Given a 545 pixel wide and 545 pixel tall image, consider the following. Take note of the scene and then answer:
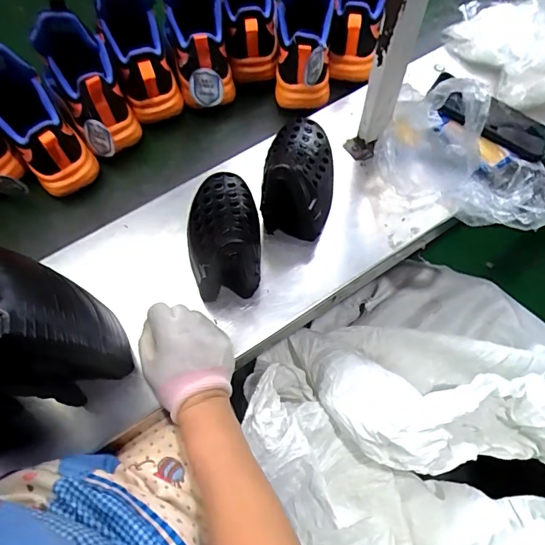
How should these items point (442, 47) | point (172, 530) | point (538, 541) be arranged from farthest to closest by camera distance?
point (442, 47) → point (538, 541) → point (172, 530)

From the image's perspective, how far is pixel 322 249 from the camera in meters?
0.544

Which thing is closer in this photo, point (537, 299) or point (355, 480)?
point (355, 480)

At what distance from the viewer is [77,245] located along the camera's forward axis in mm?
546

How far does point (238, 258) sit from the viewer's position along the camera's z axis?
1.427 feet

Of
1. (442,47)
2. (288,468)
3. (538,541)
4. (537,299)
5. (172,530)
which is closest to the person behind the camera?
(172,530)

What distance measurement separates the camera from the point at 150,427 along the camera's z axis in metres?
0.472

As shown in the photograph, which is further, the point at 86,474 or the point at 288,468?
the point at 288,468

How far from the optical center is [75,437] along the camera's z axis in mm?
450

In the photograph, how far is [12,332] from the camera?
0.331 metres

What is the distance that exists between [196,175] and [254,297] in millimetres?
193

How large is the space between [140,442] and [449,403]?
0.370 metres

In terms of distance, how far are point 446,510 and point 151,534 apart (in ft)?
1.395

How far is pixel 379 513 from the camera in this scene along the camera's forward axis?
1.838 feet

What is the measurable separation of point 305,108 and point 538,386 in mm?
514

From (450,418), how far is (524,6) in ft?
1.912

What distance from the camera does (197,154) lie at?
64.1 cm

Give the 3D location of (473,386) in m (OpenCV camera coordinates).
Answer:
(0.258, 0.148, 0.551)

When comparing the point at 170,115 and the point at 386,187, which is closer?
the point at 386,187

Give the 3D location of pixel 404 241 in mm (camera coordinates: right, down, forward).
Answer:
(162, -38, 536)

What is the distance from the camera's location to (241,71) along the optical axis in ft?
2.187

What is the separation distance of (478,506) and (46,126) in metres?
0.753

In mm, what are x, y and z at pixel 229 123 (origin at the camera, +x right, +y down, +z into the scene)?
(-65, -226, 672)
